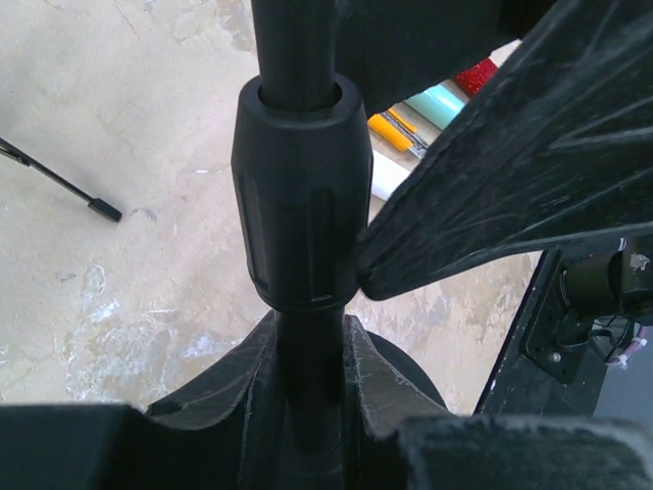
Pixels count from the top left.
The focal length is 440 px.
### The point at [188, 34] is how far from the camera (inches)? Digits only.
14.9

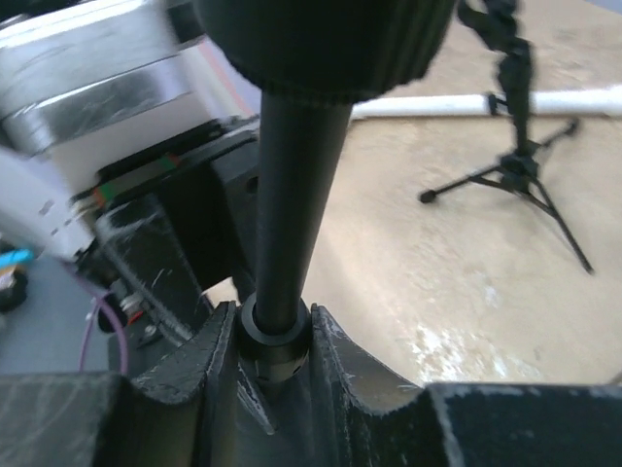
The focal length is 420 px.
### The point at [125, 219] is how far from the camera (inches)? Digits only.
5.2

